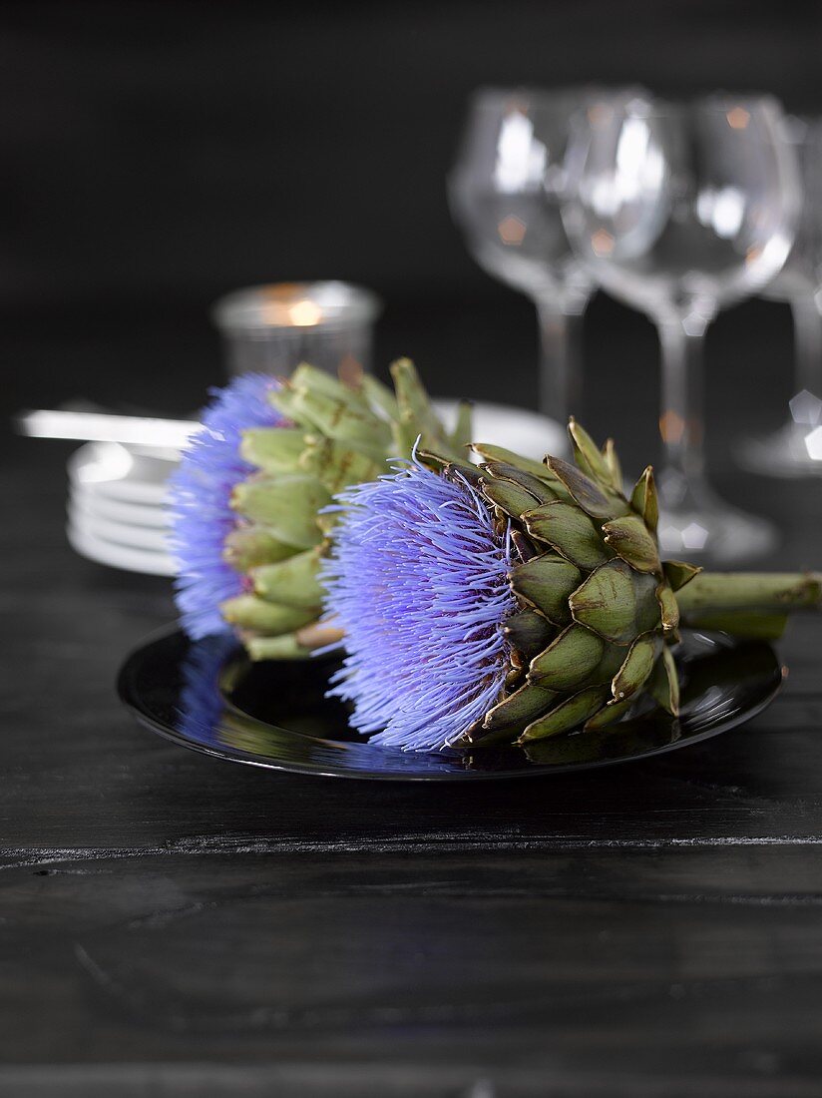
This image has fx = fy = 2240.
(1) Say how far the wine glass near (686,262) is from the stack of white plate near (142,487).
Options: 18.5 cm | 90.9 cm | 31.4 cm | 53.5 cm
Solution: 31.4 cm
(2) Tell me by how much the stack of white plate near (142,487) is farther from the camera than pixel (492,681).
Options: 89.7 cm | 48.7 cm | 14.4 cm | 26.4 cm
Solution: 26.4 cm
(3) Which one is deeper in the image, the wine glass near (686,262) or the artichoke bud near (581,592)?
Options: the artichoke bud | the wine glass
Solution: the wine glass
(4) So how far away from us is the black plate near (326,739) in this picture?
Options: 81.6 cm | 39.5 cm
Solution: 81.6 cm
